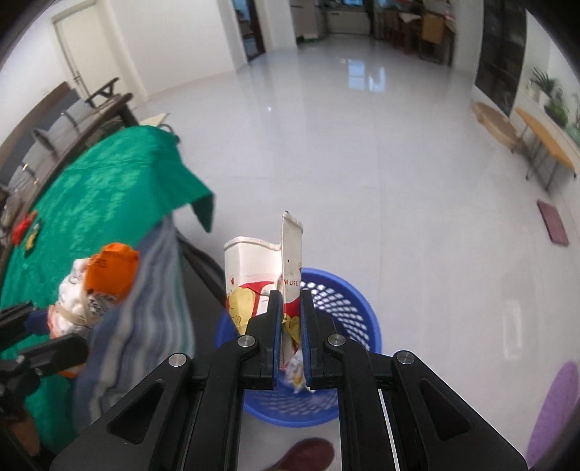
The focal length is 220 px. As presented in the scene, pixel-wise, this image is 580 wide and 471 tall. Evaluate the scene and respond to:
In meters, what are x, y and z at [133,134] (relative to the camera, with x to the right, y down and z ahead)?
(-0.292, -0.199, 0.316)

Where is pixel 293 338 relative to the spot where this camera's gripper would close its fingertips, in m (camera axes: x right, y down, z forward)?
(0.002, 0.016, -0.018)

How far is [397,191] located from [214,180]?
726 mm

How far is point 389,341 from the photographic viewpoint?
48.0 centimetres

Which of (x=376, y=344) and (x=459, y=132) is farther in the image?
(x=459, y=132)

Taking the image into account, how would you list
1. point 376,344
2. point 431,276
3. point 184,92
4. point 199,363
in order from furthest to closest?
point 184,92, point 431,276, point 376,344, point 199,363

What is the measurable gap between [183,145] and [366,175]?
99.8 centimetres

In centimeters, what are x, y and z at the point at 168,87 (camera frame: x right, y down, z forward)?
(-148.0, -190.2, 201.6)

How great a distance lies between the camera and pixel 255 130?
1065mm

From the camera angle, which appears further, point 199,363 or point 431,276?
point 431,276

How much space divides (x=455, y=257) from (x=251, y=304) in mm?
701

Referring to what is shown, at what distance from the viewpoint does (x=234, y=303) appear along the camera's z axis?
135mm

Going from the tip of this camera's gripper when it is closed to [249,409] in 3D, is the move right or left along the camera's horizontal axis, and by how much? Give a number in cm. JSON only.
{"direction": "left", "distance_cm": 5.6}

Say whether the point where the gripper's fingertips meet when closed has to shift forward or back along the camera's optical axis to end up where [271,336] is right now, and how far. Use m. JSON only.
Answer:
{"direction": "back", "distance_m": 0.050}

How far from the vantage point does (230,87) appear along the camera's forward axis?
1.603 meters

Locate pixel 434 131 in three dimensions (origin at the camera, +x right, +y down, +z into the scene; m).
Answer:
(0.804, -0.595, 0.929)

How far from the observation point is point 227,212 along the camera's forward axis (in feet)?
2.544

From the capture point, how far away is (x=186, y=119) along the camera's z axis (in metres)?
1.343

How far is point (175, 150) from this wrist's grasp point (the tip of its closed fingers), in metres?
0.288

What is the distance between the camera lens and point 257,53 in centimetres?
228.4

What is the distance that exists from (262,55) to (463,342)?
11.561ft

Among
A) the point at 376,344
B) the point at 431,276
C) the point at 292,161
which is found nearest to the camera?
the point at 376,344

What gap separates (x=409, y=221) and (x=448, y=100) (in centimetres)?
148.4

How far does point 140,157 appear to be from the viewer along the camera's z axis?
0.246 meters

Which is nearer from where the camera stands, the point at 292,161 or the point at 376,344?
the point at 376,344

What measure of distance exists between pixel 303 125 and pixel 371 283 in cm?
85.6

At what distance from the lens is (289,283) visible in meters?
0.108
